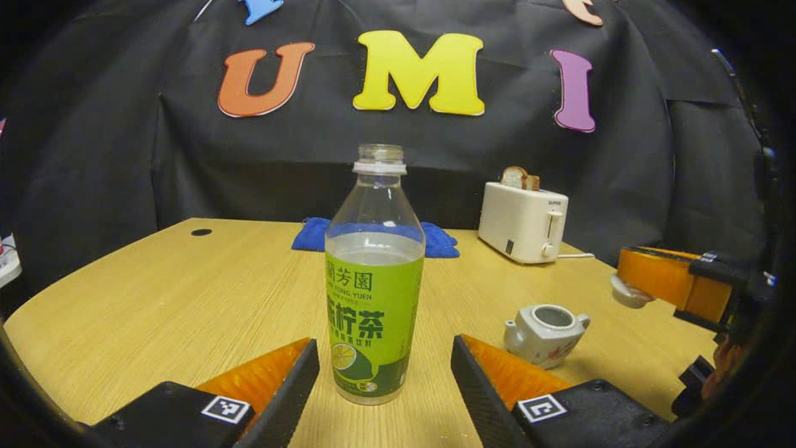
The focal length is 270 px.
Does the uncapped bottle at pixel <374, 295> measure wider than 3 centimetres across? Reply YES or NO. YES
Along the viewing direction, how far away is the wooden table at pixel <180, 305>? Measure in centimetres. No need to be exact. 25
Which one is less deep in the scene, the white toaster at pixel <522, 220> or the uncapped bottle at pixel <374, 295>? uncapped bottle
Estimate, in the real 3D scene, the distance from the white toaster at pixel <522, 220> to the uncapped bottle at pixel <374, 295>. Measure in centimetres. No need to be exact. 41
